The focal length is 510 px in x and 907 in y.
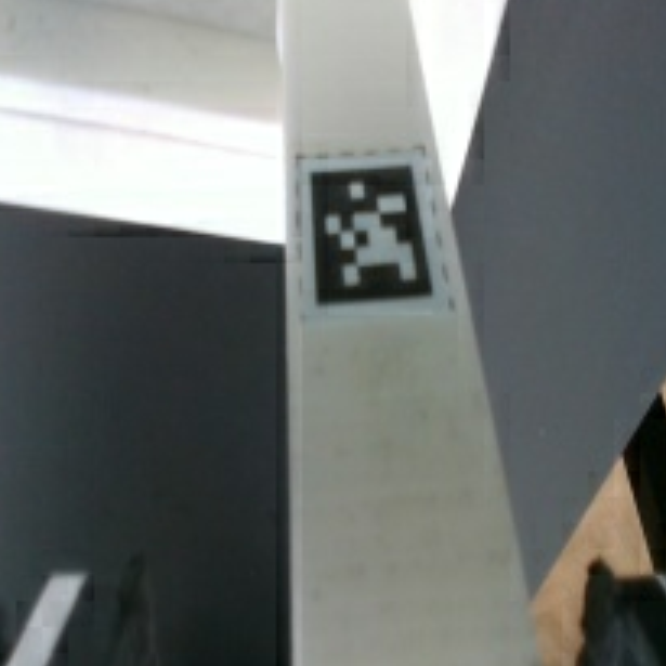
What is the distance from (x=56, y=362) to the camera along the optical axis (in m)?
0.242

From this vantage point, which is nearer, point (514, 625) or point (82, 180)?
point (514, 625)

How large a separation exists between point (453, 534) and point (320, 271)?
0.117ft

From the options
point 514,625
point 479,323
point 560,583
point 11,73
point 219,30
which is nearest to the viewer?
point 514,625

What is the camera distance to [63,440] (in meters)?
0.268

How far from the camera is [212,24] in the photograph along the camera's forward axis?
170 mm

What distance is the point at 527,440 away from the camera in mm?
292

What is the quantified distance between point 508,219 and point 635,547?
2.232 metres

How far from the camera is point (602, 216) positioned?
0.221 metres

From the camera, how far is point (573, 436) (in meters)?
0.294

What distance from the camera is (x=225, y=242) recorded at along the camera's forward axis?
21.5 centimetres

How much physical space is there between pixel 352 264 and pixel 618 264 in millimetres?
191

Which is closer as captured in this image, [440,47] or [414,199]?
[414,199]

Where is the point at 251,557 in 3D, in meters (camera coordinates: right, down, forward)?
(-0.053, 0.082, 0.334)

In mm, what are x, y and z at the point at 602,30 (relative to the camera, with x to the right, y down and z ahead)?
(96, -60, 183)

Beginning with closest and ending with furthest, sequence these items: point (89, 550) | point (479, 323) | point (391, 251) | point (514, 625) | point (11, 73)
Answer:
point (514, 625) → point (391, 251) → point (11, 73) → point (479, 323) → point (89, 550)

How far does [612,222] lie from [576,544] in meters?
2.055

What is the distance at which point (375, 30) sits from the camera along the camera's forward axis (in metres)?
0.123

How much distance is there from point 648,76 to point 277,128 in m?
0.140

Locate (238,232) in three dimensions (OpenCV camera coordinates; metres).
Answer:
(-0.032, -0.019, 0.175)

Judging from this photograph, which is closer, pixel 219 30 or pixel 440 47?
pixel 440 47

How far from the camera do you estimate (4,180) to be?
0.525ft

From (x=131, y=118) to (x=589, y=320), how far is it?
0.211 m
